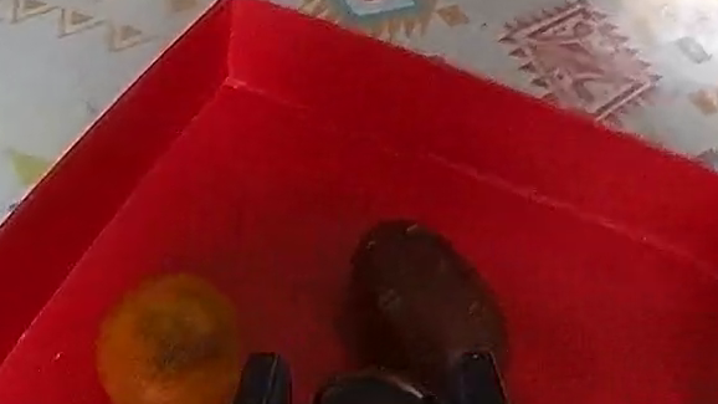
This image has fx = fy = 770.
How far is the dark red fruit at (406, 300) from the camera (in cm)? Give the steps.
Real size ≈ 3.9 cm
Edge pixels: (349, 277), (506, 341)
Apparent size = √((506 − 349)² + (341 − 277)²) = 170 px
Distance from the camera = focal length × real size ÷ apparent size = 770 × 3.9 ÷ 170 = 17.7 cm
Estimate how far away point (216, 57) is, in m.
0.227
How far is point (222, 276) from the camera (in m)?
0.188
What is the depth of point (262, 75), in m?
0.236
